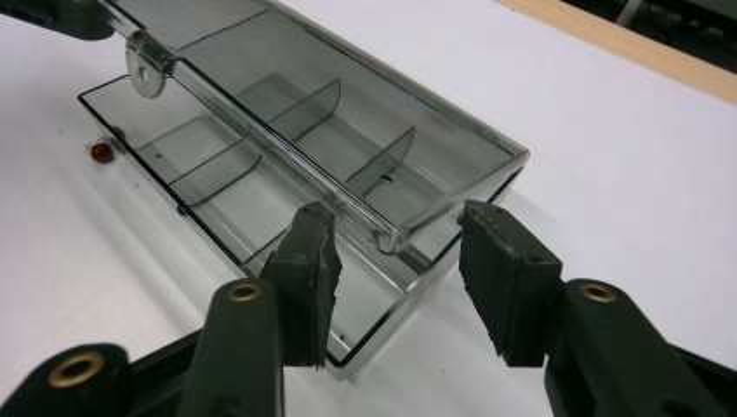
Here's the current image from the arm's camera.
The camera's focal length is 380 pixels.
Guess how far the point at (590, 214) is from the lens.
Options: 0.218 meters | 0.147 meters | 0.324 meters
0.218 meters

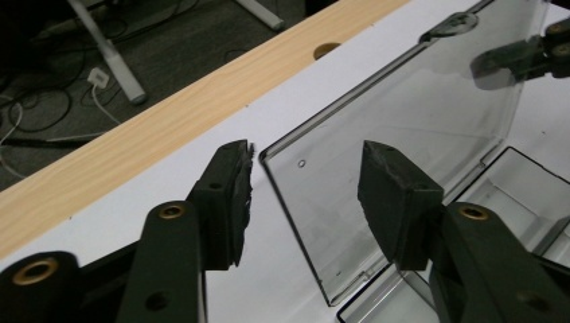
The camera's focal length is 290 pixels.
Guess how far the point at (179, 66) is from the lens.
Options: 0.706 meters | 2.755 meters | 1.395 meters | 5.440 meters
1.395 meters

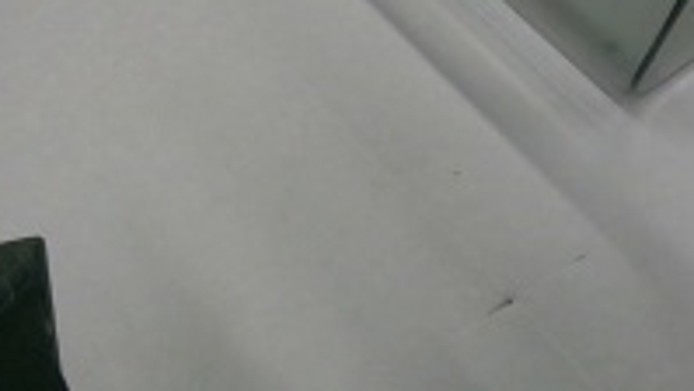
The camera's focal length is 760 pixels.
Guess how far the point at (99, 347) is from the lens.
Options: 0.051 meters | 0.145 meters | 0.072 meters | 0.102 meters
0.145 meters

